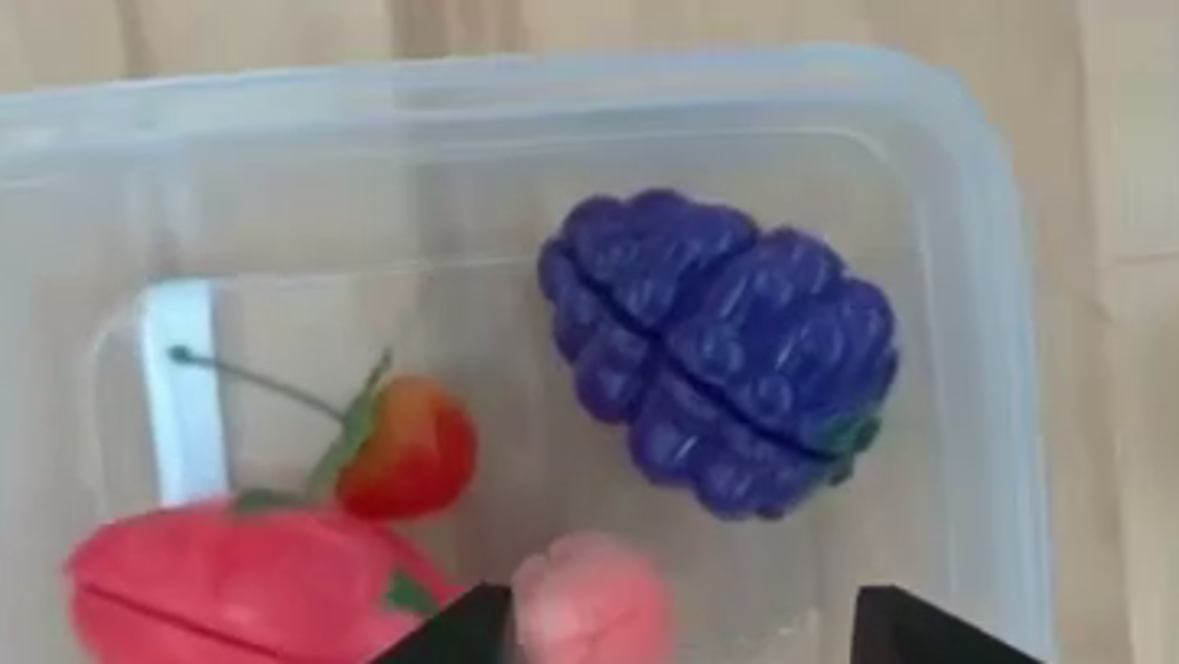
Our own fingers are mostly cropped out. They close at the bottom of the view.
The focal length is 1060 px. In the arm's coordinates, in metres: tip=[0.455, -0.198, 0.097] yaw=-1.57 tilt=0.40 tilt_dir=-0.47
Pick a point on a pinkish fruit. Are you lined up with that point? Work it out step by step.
Pinkish fruit: pixel (597, 620)
Where the gripper would land: (589, 578)
Offset right in the image ≈ 0.001 m
Offset up in the image ≈ -0.006 m
Image right, in the arm's axes = (cos(yaw), sin(yaw)) = (cos(-1.57), sin(-1.57)) = (0.001, -1.000)
Image up, in the arm's axes = (-sin(yaw), cos(yaw)) = (1.000, 0.001)
Move = offset right × image right + offset up × image up = 0.001 × (0.001, -1.000) + (-0.006) × (1.000, 0.001) = (-0.006, -0.001) m
Target = tip + move = (0.455, -0.198) + (-0.006, -0.001) = (0.449, -0.199) m
Length of the move = √((-0.006)² + (-0.001)²) = 0.006 m
Lined up (within 0.02 m)? 0.006 < 0.02, so yes
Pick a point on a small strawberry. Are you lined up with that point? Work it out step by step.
Small strawberry: pixel (402, 450)
Where the gripper would land: (589, 578)
Offset right in the image ≈ -0.030 m
Offset up in the image ≈ 0.021 m
Image right, in the arm's axes = (cos(yaw), sin(yaw)) = (cos(-1.57), sin(-1.57)) = (0.001, -1.000)
Image up, in the arm's axes = (-sin(yaw), cos(yaw)) = (1.000, 0.001)
Move = offset right × image right + offset up × image up = -0.030 × (0.001, -1.000) + 0.021 × (1.000, 0.001) = (0.021, 0.030) m
Target = tip + move = (0.455, -0.198) + (0.021, 0.030) = (0.476, -0.168) m
Length of the move = √(0.021² + 0.030²) = 0.037 m
Lined up (within 0.02 m)? 0.037 ≥ 0.02, so no
